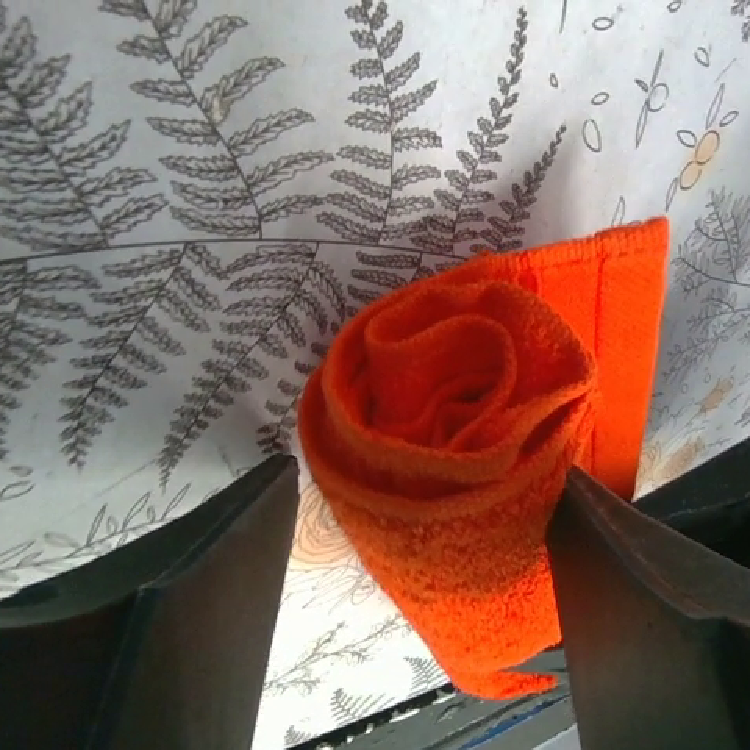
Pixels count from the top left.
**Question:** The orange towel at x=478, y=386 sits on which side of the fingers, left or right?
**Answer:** right

